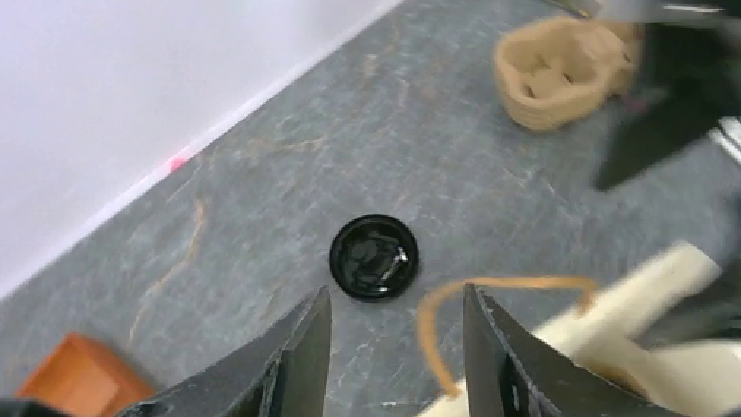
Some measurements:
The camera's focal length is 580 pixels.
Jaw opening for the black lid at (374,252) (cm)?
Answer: approx. 8.9 cm
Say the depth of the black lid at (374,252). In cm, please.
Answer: approx. 59.0 cm
